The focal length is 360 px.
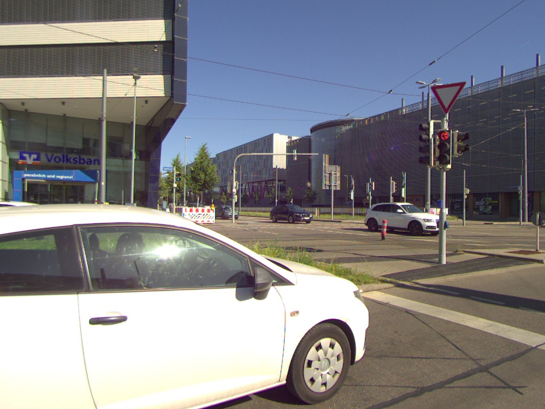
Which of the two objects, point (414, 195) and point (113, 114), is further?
point (414, 195)

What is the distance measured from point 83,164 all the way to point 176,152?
1202 centimetres

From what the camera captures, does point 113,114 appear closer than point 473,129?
Yes

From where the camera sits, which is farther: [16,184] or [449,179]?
[449,179]

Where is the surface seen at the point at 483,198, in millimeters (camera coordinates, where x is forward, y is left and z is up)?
(65042, -37476, 932)

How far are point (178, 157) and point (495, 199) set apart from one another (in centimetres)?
5376

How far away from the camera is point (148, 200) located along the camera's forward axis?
33.7 meters

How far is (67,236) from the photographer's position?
2028mm

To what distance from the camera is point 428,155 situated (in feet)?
29.8

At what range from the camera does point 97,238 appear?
2320 mm

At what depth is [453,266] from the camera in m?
8.29

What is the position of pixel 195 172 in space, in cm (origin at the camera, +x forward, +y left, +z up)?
(3562, 764, 306)

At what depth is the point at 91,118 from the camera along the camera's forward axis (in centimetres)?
3165

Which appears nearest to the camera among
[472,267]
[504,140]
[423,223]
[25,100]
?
[472,267]

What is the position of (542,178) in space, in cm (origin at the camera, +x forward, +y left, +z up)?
(5694, -4193, 385)

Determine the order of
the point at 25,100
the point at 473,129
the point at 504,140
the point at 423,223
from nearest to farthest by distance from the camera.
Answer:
the point at 423,223, the point at 25,100, the point at 504,140, the point at 473,129

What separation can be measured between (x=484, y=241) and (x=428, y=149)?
22.6ft

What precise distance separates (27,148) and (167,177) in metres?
16.7

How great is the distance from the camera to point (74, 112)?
2981 centimetres

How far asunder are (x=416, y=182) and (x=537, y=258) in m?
71.9

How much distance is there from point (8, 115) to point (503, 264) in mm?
34218

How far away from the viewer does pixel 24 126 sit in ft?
95.1

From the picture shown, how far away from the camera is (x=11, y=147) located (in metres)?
28.5
